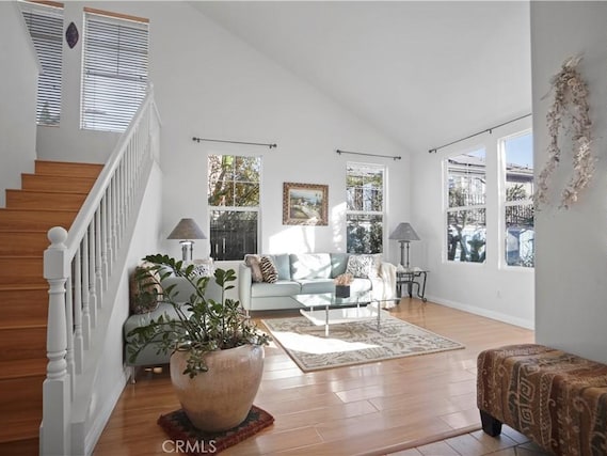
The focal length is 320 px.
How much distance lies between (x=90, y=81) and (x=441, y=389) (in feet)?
18.5

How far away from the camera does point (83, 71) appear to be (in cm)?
442

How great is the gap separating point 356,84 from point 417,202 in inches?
94.1

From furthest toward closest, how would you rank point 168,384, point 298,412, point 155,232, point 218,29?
point 218,29 → point 155,232 → point 168,384 → point 298,412

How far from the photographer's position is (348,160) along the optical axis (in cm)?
566

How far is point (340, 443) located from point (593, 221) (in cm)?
186

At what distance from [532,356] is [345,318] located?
1.90 metres

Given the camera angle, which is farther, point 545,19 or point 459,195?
point 459,195

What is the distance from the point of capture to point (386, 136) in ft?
19.4

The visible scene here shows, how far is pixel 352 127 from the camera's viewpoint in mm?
5702

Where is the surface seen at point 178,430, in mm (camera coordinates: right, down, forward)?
(-698, 1132, 1750)

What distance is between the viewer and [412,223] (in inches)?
237

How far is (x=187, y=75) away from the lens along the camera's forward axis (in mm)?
4785

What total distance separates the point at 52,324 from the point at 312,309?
2.77 metres

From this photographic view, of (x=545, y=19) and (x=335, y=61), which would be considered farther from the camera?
(x=335, y=61)

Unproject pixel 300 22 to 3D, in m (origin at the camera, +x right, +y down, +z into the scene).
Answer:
(-0.04, -2.72, 4.19)

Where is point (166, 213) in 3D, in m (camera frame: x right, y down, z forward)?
(-2.02, -0.22, 4.63)

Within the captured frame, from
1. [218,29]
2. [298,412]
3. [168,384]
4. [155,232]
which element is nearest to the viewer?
[298,412]

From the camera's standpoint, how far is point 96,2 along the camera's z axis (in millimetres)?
4439

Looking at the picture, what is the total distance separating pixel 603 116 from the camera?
5.74 ft

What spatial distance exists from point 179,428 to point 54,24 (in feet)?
17.8

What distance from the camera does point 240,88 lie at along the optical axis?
16.6 ft

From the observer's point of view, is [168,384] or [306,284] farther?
[306,284]
